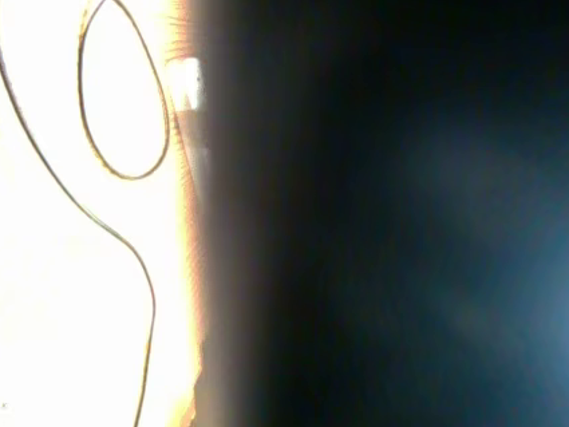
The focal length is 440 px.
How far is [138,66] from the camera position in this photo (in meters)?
0.472

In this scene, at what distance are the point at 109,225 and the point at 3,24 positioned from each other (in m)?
0.177

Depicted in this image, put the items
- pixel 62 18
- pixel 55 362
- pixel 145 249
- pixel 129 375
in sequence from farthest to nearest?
pixel 145 249, pixel 129 375, pixel 62 18, pixel 55 362

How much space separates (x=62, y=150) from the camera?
360 mm

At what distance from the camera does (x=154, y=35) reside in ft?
1.669

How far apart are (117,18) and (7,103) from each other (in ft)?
0.573

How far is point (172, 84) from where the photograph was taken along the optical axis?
1.777 ft

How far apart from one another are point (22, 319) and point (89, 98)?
0.630ft

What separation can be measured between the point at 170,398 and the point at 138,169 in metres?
0.265

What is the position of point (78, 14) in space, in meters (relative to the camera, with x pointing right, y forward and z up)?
(-0.175, 0.385, 0.170)

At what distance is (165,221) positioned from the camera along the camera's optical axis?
0.514 metres

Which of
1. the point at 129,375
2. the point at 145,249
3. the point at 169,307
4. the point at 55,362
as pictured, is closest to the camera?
the point at 55,362

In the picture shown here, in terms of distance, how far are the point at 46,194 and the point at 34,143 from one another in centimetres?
3.8

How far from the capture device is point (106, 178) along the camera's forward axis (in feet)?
1.356

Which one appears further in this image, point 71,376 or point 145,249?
point 145,249

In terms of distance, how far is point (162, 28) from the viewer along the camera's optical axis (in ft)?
1.729

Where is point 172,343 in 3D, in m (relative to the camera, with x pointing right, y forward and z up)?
(-0.131, 0.518, -0.153)

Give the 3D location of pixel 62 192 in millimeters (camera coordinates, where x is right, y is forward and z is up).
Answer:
(-176, 358, 17)

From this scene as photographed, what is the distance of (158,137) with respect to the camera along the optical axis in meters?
0.509

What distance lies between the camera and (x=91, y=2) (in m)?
0.401

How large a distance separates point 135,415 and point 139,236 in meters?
0.180

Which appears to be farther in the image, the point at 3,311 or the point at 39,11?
the point at 39,11
